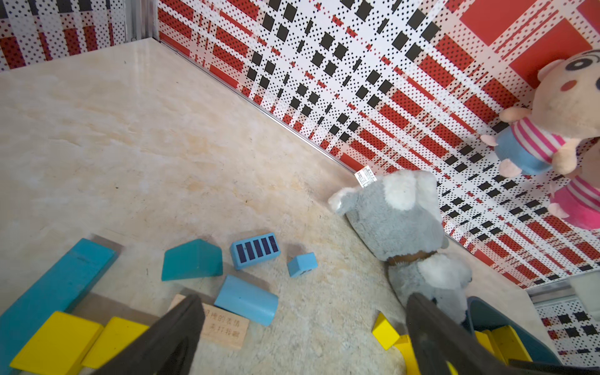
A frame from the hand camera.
1. If the teal block near (194, 259) were pushed sideways toward the image's middle, would it go right or left?
Right
2. If the yellow block near (53, 353) and the teal block near (194, 259) exchange spots in this image, where does the teal block near (194, 259) sit relative to the yellow block near (53, 353), right or left?
Left
3. Suppose something hits the yellow brick near (386, 335) on the side opposite the yellow block near (53, 353). Does the yellow brick near (386, 335) move right or left in the image?
Left
4. If this were one lens of a stereo pair, which would show the larger disparity between left and right images: the teal block near (194, 259) or the yellow block near (53, 353)?
The yellow block
